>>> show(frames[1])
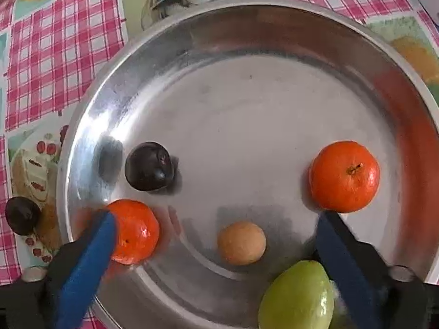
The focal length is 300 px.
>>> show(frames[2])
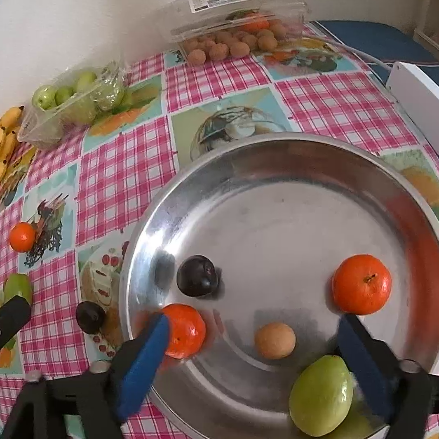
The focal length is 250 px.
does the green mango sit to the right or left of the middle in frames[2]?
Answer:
right
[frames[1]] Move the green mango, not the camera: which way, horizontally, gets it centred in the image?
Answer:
left
